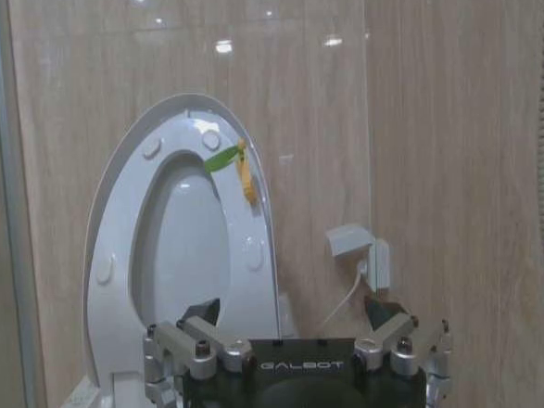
The toilet lid at (x=183, y=238) lies at a distance from the spot at pixel (x=433, y=271) of about 518 mm.
The spot at pixel (x=44, y=33) lies at a distance from the spot at pixel (x=278, y=31) of about 707 mm.
The spot at pixel (x=133, y=242) lies at a distance from the spot at pixel (x=92, y=159) of about 466 mm.
